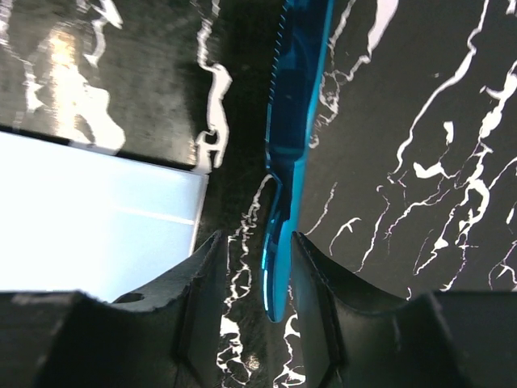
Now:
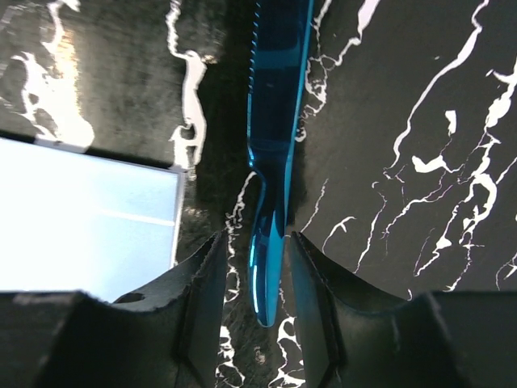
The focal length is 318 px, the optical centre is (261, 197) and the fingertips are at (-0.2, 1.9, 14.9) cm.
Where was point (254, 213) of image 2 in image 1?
[268, 214]
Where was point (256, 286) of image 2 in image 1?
[266, 283]
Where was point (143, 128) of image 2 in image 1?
[170, 133]
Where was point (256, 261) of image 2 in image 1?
[268, 259]
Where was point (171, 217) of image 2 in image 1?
[191, 217]
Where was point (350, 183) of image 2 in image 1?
[357, 186]
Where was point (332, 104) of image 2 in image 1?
[343, 115]
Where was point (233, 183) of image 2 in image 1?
[250, 185]
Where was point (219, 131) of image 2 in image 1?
[239, 137]
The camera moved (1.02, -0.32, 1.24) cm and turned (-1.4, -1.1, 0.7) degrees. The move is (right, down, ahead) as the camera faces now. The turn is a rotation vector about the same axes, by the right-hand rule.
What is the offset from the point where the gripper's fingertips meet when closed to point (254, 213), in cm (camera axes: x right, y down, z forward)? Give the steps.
Same point in image 1: (268, 214)
Lens distortion: small
With the camera's turn undone = (268, 214) rotated by (1.4, 1.1, -0.7) degrees = (274, 206)
Parallax in x = 274 - 254 = 20 px
Pixels from centre = 274 - 261 = 13 px
Depth = (focal length * move right - pixels from centre * move ahead) / parallax = (318 * 1.02 - 13 * 1.24) / 20 = (324.36 - 16.12) / 20 = 308.24 / 20 = 15.4 cm
Right of the camera = (x - centre x) * depth / focal length = (254 - 261) * 15.4 / 318 = -0.3 cm
Down from the camera = (y - centre y) * depth / focal length = (213 - 197) * 15.4 / 318 = 0.8 cm
From the fingertips = (right, down, depth) - fingertips = (-0.3, 0.8, 15.4) - (-0.2, 1.9, 14.9) = (-0.1, -1.1, 0.5) cm
Between the fingers? maybe
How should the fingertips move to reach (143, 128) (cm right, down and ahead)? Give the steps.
Same point in image 1: (170, 133)
Lens distortion: small
With the camera's turn undone = (170, 133) rotated by (1.4, 1.1, -0.7) degrees = (175, 126)
Parallax in x = 175 - 143 = 32 px
Pixels from centre = 175 - 261 = -86 px
Depth = (focal length * move right - pixels from centre * move ahead) / parallax = (318 * 1.02 - (-86) * 1.24) / 32 = (324.36 - (-106.64)) / 32 = 431 / 32 = 13.5 cm
Right of the camera = (x - centre x) * depth / focal length = (143 - 261) * 13.5 / 318 = -5.0 cm
Down from the camera = (y - centre y) * depth / focal length = (128 - 197) * 13.5 / 318 = -2.9 cm
From the fingertips = (right, down, depth) - fingertips = (-5.0, -2.9, 13.5) - (-0.2, 1.9, 14.9) = (-4.8, -4.8, -1.4) cm
Between the fingers? no
